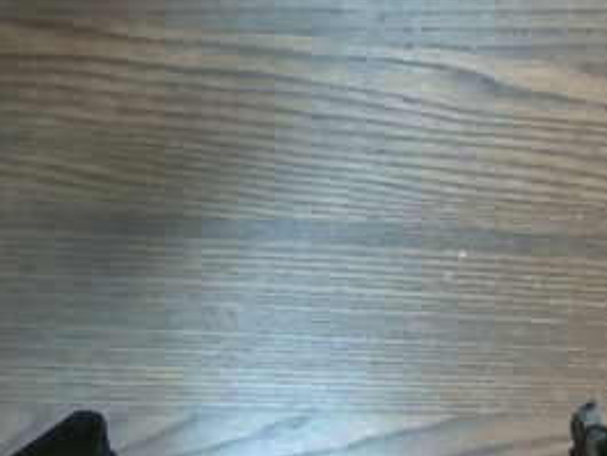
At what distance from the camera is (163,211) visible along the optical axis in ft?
0.976

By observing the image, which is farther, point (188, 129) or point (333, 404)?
point (333, 404)

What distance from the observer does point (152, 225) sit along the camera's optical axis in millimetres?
299

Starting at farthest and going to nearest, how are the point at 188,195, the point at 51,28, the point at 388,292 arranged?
the point at 388,292
the point at 188,195
the point at 51,28

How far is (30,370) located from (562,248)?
230 mm

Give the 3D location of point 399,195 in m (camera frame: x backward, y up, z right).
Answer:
(-0.305, 0.013, 0.040)

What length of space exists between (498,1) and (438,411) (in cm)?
18.3

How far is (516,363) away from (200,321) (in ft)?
0.472

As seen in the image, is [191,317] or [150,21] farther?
[191,317]

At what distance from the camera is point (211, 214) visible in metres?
0.300

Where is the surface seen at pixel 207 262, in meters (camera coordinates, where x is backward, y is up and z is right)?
(-0.307, -0.014, -0.039)

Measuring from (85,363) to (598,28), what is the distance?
250 mm

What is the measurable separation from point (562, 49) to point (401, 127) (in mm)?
72

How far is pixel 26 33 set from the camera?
270mm

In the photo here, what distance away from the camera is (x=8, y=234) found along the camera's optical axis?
0.968ft

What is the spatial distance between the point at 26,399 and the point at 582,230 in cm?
24.7

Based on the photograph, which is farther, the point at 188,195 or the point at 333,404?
the point at 333,404

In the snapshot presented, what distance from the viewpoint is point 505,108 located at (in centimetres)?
29.6

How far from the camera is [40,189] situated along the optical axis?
0.290 m

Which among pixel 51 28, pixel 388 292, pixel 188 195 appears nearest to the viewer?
pixel 51 28

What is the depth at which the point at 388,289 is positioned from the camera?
31.9cm

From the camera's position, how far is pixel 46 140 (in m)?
0.284

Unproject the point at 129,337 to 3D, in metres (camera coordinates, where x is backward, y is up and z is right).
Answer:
(-0.315, -0.045, -0.072)
